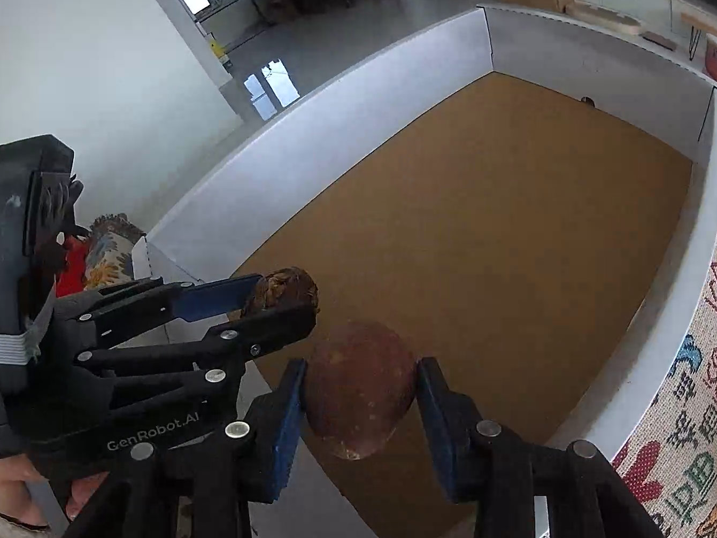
(1) Is the reddish-brown sweet potato's width bigger than 1.7 cm?
Solution: yes
(2) I'm trying to figure out if the reddish-brown sweet potato or the fruit is closer to the camera. Which?
Solution: the reddish-brown sweet potato
(3) Estimate the true distance between the fruit at (284, 287) and the reddish-brown sweet potato at (361, 393). Roughly is fine.
Solution: 8 cm
